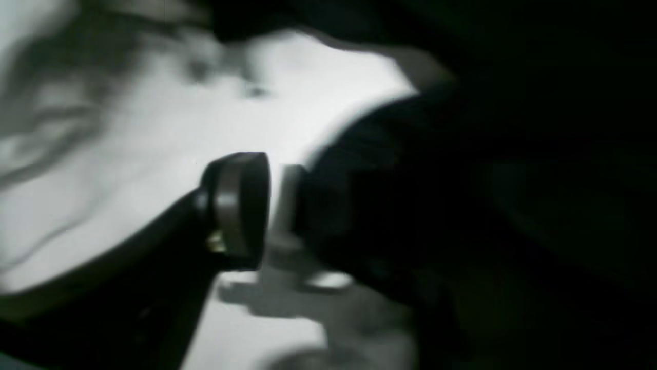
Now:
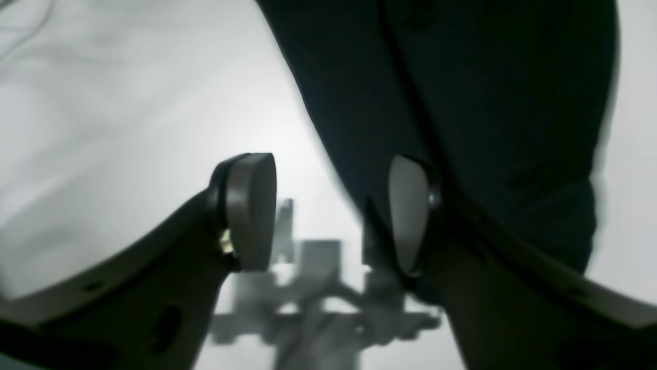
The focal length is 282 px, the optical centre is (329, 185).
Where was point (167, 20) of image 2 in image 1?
[184, 98]
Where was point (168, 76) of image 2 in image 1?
[191, 175]
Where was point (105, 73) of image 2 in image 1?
[123, 171]
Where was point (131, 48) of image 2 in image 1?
[146, 139]
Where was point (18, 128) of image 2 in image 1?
[48, 235]
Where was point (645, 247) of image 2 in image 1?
out of view
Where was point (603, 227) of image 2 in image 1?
out of view
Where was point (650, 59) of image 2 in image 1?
out of view
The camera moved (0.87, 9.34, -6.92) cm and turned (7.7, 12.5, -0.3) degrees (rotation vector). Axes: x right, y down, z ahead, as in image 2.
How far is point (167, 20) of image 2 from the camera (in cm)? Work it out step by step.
Match in image 1: (184, 98)
Lens distortion: small
With the camera's turn undone = (184, 98) rotated by (-7.7, -12.5, 0.3) degrees = (103, 127)
Parallax in y = 127 - 20 = 107 px
Pixels from centre = 127 - 185 = -58 px
Depth = (focal length * move down - pixels from centre * move ahead) / parallax = (282 * 9.34 - (-58) * (-6.92)) / 107 = (2633.88 - 401.36) / 107 = 2232.52 / 107 = 20.9 cm
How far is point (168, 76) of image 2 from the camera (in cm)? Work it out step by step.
Match in image 1: (191, 175)
Lens distortion: small
With the camera's turn undone = (191, 175) rotated by (-7.7, -12.5, 0.3) degrees = (103, 213)
Parallax in y = 213 - 76 = 137 px
Pixels from centre = 213 - 185 = 28 px
Depth = (focal length * move down - pixels from centre * move ahead) / parallax = (282 * 9.34 - 28 * (-6.92)) / 137 = (2633.88 - (-193.76)) / 137 = 2827.64 / 137 = 20.6 cm
